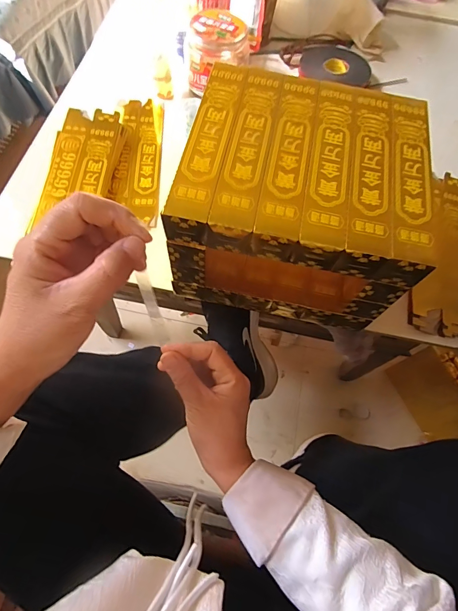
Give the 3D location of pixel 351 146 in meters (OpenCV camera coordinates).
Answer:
(0.131, -0.169, 0.368)

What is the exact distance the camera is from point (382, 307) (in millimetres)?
397

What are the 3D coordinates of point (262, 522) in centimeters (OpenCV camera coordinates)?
(2.9, 19.0, 30.3)

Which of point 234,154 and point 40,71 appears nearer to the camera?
point 234,154

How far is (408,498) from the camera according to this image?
56.1 cm

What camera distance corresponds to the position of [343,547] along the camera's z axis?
11.67 inches

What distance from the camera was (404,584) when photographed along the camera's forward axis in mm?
285

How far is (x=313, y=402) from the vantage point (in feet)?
3.12

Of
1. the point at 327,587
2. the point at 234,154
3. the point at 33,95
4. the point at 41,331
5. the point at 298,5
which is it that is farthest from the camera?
the point at 33,95

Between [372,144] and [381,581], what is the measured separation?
1.353 feet

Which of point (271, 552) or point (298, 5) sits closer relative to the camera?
point (271, 552)

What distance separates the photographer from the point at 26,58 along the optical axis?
1.03 meters

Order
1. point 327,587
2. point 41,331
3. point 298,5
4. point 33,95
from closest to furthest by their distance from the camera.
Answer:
point 41,331 → point 327,587 → point 298,5 → point 33,95

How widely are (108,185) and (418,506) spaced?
70.0cm

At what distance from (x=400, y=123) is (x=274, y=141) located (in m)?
0.15

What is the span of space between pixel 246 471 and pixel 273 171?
292mm

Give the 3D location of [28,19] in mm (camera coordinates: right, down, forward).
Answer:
(-591, -842, 1018)

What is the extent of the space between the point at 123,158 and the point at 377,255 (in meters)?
0.45

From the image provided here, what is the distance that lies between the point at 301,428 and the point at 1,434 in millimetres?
799

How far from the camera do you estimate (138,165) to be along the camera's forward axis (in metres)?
0.56

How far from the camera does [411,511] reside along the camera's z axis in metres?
0.55

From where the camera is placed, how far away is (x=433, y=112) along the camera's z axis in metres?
0.68

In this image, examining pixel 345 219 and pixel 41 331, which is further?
pixel 345 219
